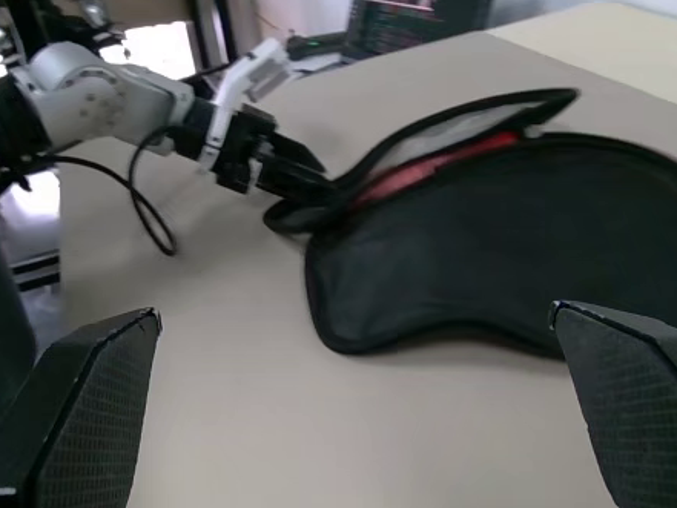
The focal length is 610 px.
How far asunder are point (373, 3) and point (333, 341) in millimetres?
934

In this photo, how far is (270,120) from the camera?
46.9cm

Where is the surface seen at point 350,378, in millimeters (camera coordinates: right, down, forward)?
(6, 67, 327)

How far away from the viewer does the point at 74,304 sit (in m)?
0.41

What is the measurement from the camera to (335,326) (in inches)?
14.48

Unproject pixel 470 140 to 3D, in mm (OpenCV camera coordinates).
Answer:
(98, -84, 462)

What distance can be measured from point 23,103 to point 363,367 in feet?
0.91

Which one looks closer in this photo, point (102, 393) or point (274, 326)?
point (102, 393)

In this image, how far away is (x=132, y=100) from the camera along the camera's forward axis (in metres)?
0.42

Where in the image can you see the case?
(544, 234)

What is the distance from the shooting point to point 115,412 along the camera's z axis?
7.9 centimetres

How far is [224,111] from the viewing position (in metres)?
0.45

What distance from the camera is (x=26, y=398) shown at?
67 millimetres

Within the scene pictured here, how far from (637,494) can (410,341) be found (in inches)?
10.43

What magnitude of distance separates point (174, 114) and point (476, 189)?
22.5 centimetres

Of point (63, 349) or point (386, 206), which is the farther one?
point (386, 206)

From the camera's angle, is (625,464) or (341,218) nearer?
(625,464)

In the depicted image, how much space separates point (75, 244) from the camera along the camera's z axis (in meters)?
0.47
